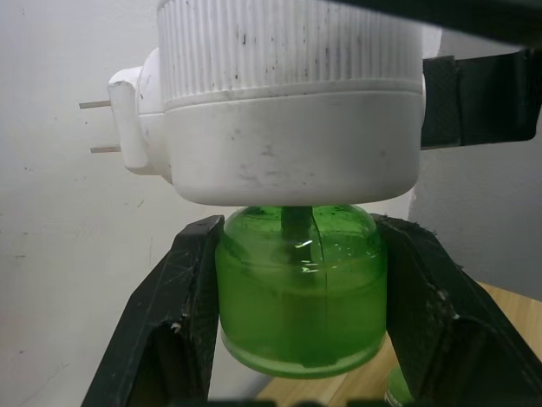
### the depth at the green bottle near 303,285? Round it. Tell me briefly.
Somewhere near 7 cm.

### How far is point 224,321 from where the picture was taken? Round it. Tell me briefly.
I'd say 8 cm.

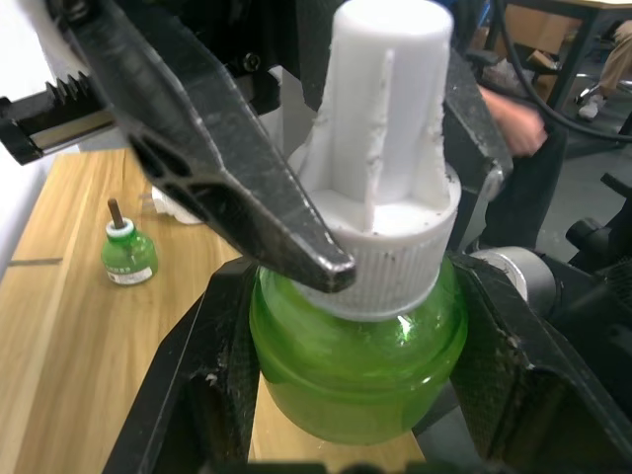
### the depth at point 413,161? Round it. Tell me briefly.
Somewhere near 5 cm.

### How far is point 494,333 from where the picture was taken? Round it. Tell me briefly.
I'd say 6 cm.

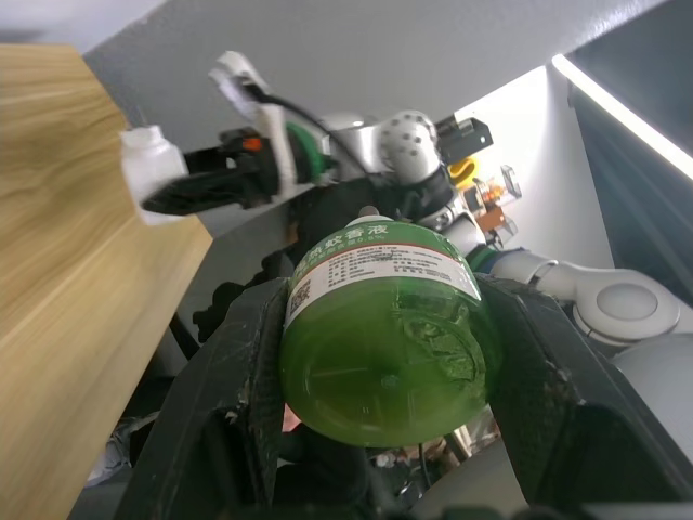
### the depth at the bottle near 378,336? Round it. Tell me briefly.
Somewhere near 7 cm.

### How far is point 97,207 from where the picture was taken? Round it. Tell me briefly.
I'd say 42 cm.

